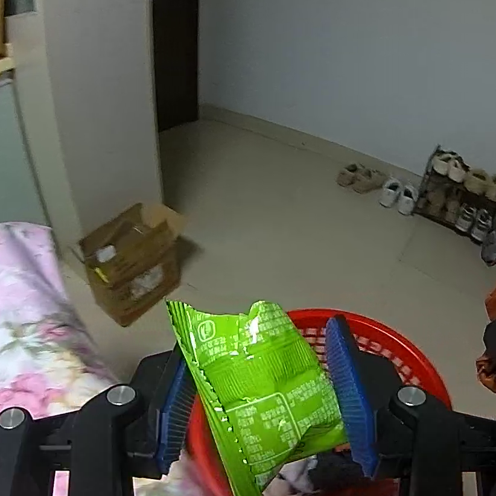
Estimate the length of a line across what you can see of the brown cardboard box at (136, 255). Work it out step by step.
True size ≈ 29.2 cm
Opposite edges: (109, 221), (167, 293)
Size in pixels = sqrt((167 - 109)^2 + (293 - 221)^2) = 92 px
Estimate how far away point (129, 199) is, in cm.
110.6
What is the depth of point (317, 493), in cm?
30.5
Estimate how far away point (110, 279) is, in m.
0.955
